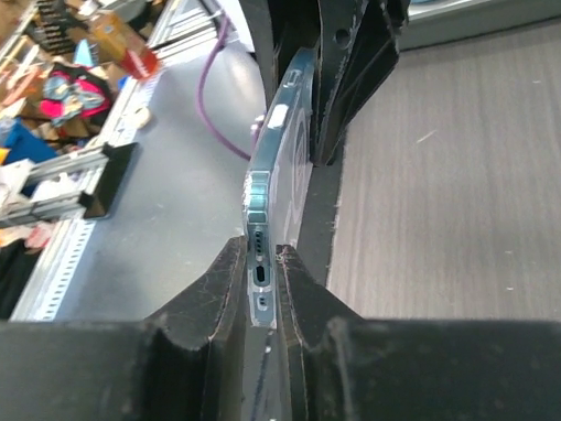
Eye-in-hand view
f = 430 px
Tell me whether the spot at (365, 229) is closer to the camera than the spot at (237, 250).
Nope.
Estimate how far from the lens the spot at (273, 247) is. In cm, please. Number only.
14.8
The spot at (237, 250) to the spot at (273, 247), how far (cm)? Number only.
1.9
What's the as-the-crow-flies distance from the spot at (230, 236) to the spot at (209, 83) (cm)? Number only.
36.9
Quick one: depth of the spot at (209, 83) (cm)? Number only.
80.5
How far from the spot at (365, 229) is the spot at (440, 55) (cm)? Number only.
25.8
Camera distance of the spot at (230, 236) (cm)? Number only.
56.7
